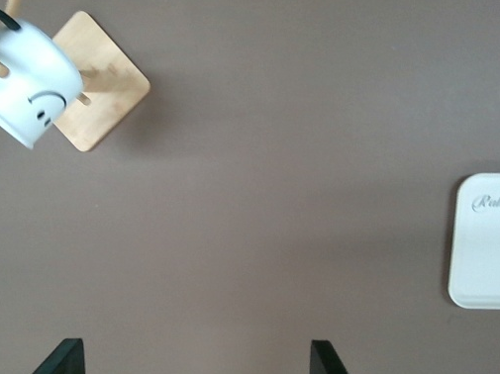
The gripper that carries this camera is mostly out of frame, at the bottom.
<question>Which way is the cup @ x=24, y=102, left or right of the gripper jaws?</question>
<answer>left</answer>
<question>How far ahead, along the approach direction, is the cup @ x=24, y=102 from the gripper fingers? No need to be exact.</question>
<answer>approximately 0.19 m</answer>
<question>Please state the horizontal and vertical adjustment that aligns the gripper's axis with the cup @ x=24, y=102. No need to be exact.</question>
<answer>0.17 m left, then 0.15 m up</answer>
